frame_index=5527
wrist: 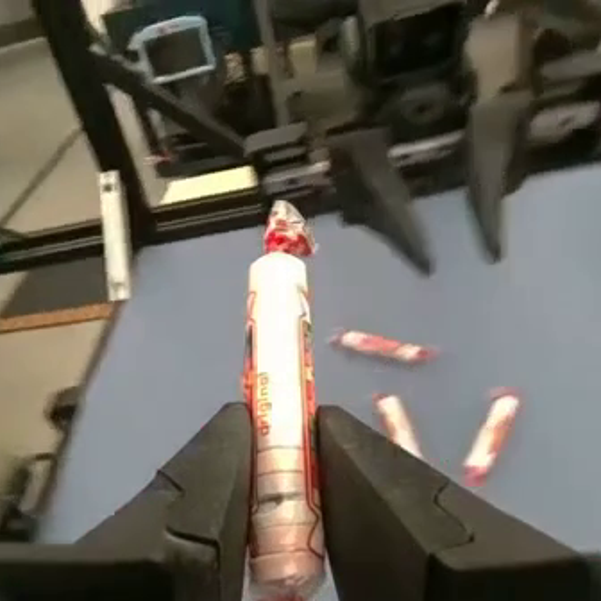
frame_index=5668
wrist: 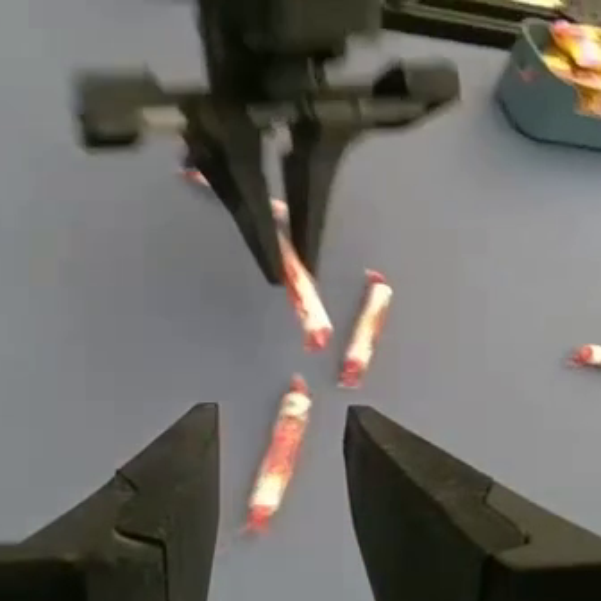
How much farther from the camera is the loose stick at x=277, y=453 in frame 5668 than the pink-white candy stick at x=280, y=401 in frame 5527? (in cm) 17.9 centimeters.
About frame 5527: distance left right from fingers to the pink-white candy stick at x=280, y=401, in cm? 0.2 centimeters left.
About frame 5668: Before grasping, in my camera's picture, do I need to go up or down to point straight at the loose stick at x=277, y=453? Down.
